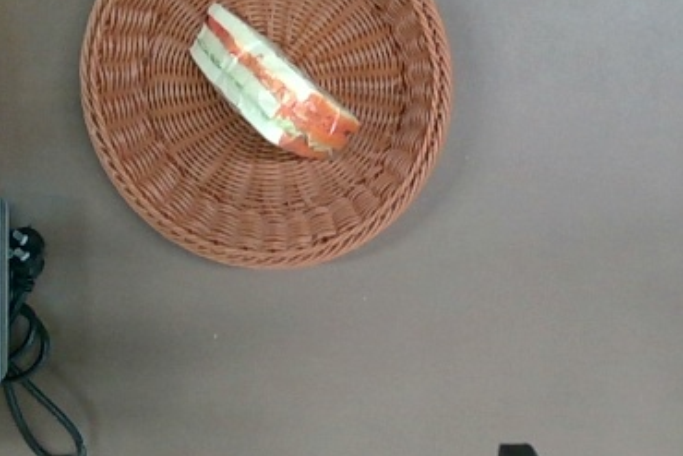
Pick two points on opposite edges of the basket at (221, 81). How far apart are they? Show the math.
Physical size ≈ 29.3 cm
Edges: (82, 81), (449, 81)
Size in the image = 449 - 82 = 367 px
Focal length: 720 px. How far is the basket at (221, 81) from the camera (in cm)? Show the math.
Distance = focal length * physical size / size in the image = 720 * 29.3 / 367 = 57.5 cm
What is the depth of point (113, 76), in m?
0.582
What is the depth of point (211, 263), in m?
0.642
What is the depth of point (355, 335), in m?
0.657
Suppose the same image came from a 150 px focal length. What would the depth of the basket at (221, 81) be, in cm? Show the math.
Distance = focal length * physical size / size in the image = 150 * 29.3 / 367 = 12.0 cm
